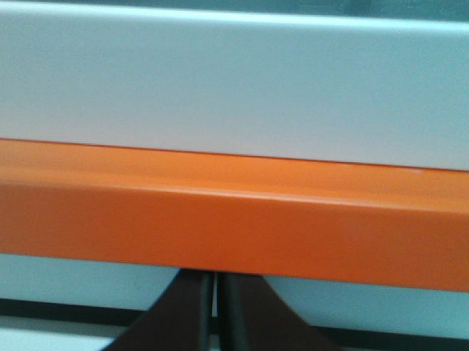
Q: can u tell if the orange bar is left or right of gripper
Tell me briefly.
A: My answer: right.
